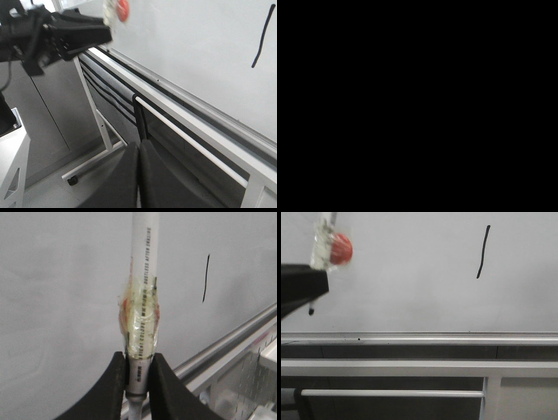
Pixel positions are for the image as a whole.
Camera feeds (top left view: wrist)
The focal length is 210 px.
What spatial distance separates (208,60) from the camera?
252mm

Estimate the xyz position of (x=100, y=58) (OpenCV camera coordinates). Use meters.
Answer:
(-0.110, -0.113, 0.587)

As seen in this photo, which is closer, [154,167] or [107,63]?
[154,167]

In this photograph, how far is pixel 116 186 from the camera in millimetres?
72

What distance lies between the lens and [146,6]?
306mm

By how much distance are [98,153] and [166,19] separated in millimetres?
1149

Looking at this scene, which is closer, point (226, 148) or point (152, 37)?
point (226, 148)

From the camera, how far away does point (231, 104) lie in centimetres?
25.4

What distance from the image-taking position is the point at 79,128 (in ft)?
3.846

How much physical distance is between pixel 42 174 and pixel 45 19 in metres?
1.147

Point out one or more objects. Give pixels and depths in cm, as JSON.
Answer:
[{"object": "caster", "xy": [69, 180], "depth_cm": 120.4}]

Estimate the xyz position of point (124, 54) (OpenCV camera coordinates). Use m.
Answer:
(-0.033, -0.096, 0.450)

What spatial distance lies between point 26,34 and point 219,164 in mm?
336

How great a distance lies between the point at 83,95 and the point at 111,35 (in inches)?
32.33

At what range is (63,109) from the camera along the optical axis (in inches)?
41.57

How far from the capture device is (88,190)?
116.9 centimetres

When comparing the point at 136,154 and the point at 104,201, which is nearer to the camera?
the point at 104,201

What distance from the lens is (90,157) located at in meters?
1.291
